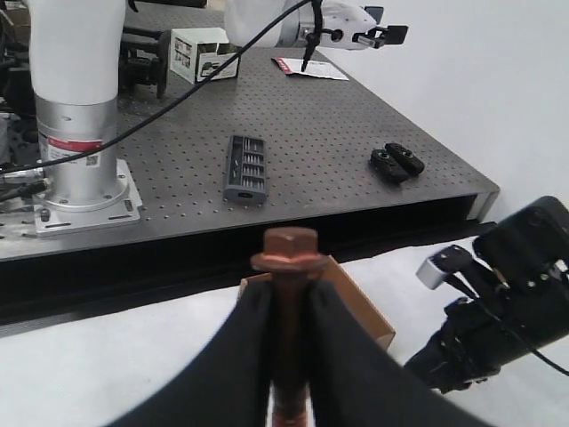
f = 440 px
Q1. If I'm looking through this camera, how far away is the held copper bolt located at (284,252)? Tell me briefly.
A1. 10.8 cm from the camera.

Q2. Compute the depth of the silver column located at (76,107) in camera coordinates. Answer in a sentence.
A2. That's 50.9 cm.

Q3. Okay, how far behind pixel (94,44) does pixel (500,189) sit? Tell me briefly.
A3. By about 43.2 cm.

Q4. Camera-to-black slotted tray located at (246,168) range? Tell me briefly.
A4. Estimated at 72.5 cm.

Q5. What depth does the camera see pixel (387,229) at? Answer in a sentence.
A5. I'd estimate 81.2 cm.

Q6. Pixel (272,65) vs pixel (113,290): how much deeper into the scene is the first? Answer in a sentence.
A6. I'd say 63.1 cm.

